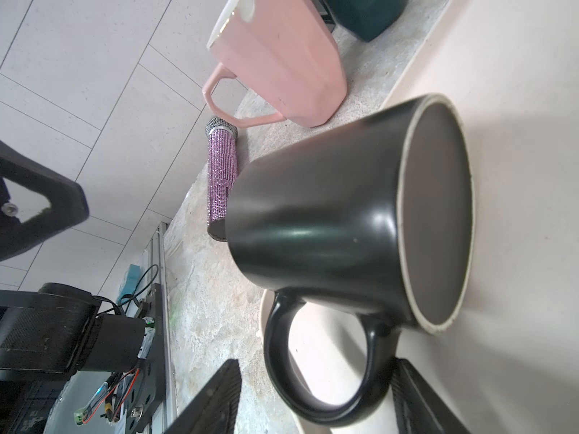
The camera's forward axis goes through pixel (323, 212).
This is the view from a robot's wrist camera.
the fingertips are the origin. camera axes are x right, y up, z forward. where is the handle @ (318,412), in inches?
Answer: (0.1, -0.5, -0.1)
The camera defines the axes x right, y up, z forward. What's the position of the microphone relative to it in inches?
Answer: (-5.6, 5.8, 14.8)
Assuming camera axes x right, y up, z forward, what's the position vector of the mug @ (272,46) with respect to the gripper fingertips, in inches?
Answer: (-1.2, 7.2, 3.5)
